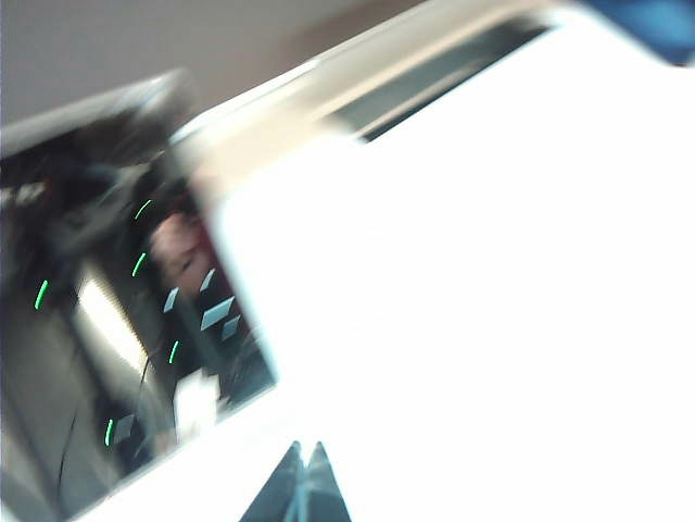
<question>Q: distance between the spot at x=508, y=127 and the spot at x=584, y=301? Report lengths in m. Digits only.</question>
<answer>0.220</answer>
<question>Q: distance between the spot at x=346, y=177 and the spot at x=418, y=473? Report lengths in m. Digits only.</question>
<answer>0.289</answer>
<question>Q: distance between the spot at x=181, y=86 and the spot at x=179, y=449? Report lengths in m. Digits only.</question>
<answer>0.328</answer>
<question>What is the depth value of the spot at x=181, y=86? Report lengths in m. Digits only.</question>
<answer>0.474</answer>
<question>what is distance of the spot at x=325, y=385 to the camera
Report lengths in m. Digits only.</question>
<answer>0.395</answer>
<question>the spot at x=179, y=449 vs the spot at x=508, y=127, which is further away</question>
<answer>spot at x=508, y=127</answer>
